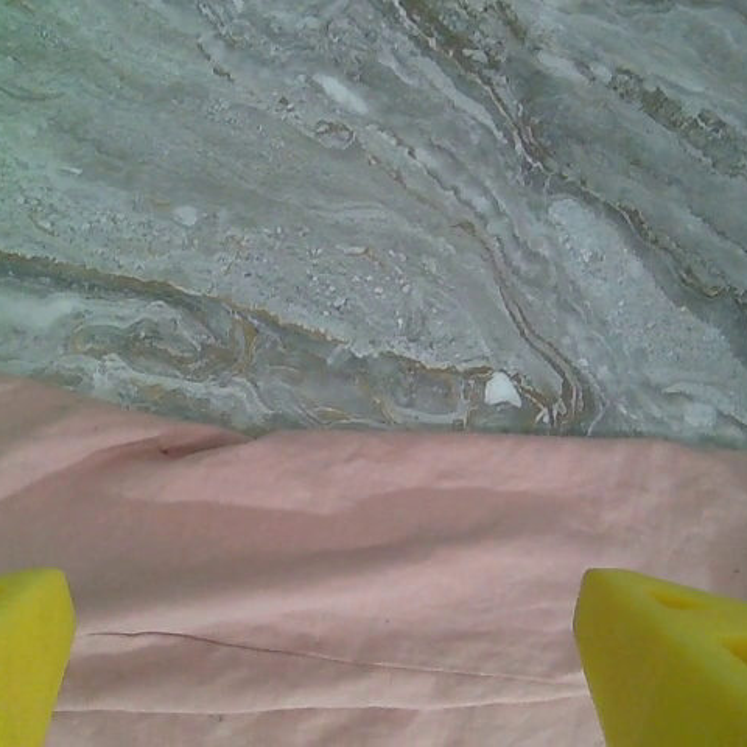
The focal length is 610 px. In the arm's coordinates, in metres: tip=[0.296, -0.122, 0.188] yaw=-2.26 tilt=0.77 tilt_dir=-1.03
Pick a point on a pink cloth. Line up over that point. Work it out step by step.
Pink cloth: at (322, 587)
Spot straight below the gripper: (195, 567)
Offset right in the picture ~ 0.052 m
Offset up in the picture ~ -0.009 m
Picture right, in the arm's axes = (cos(yaw), sin(yaw)) = (cos(-2.26), sin(-2.26)) = (-0.636, -0.772)
Picture up, in the arm's axes = (-sin(yaw), cos(yaw)) = (0.772, -0.636)
Move = offset right * picture right + offset up * picture up = 0.052 * (-0.636, -0.772) + (-0.009) * (0.772, -0.636) = (-0.040, -0.034) m
Target = tip + move = (0.296, -0.122) + (-0.040, -0.034) = (0.256, -0.156) m
Distance to move = sqrt((-0.040)**2 + (-0.034)**2) = 0.052 m
Lined up already (within 0.02 m)? 0.052 >= 0.02, so no
